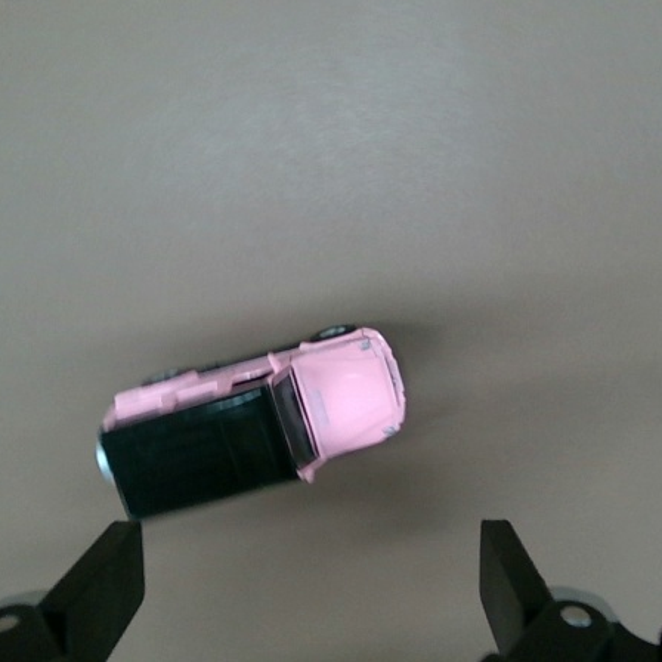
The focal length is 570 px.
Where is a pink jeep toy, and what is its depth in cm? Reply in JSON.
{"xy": [207, 433], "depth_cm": 22.4}
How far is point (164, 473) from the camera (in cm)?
22.6
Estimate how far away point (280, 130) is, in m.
0.250
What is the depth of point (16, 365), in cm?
26.2
